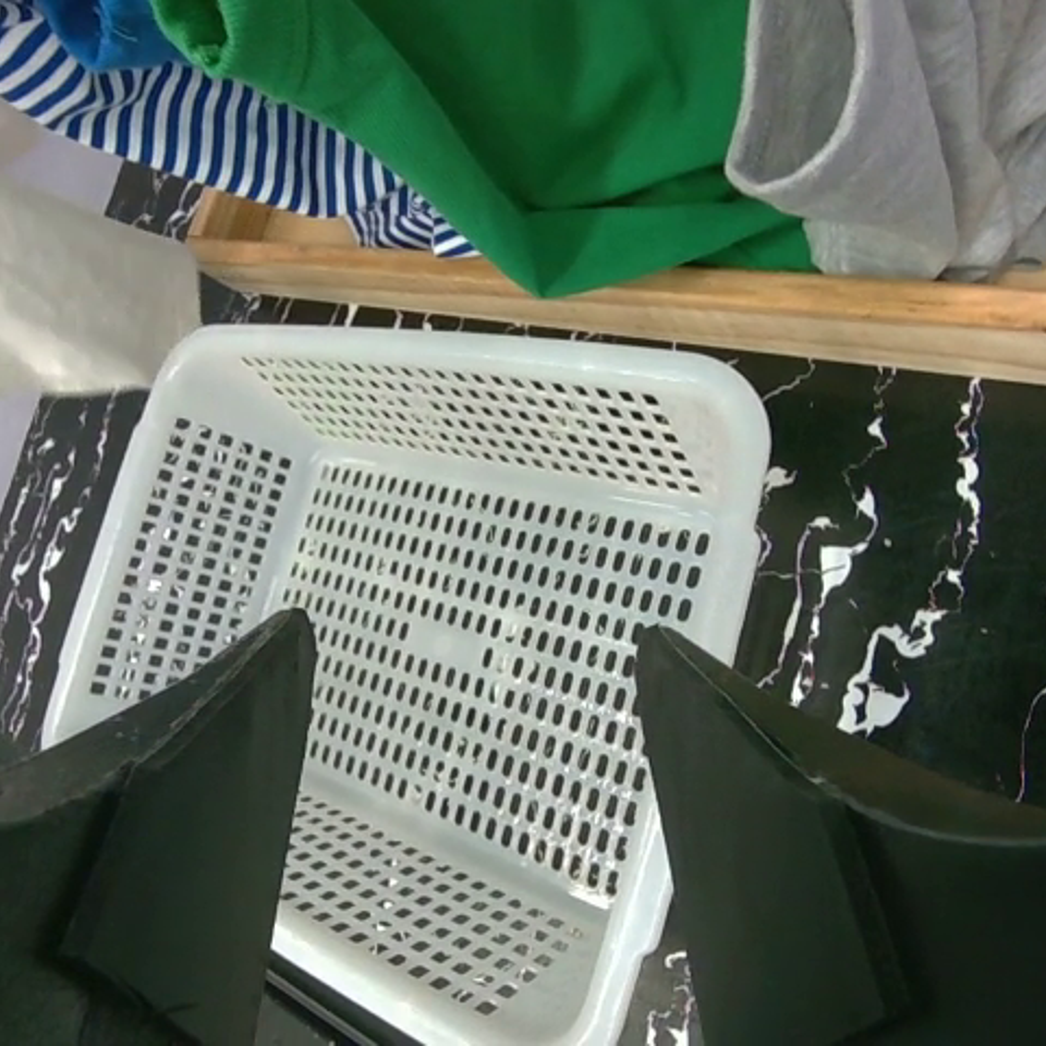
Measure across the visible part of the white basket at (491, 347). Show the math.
Physical size ≈ 26.9 cm
Edge pixels: (310, 975), (479, 334)
Size in pixels = sqrt((479 - 310)^2 + (975 - 334)^2) = 663 px
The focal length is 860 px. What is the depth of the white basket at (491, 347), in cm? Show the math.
Depth = focal length * physical size / size in pixels = 860 * 26.9 / 663 = 34.9 cm
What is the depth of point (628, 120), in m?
0.346
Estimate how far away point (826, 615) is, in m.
0.364
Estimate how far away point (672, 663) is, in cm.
12.2
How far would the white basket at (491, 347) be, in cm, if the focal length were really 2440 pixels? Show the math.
Depth = focal length * physical size / size in pixels = 2440 * 26.9 / 663 = 99.0 cm
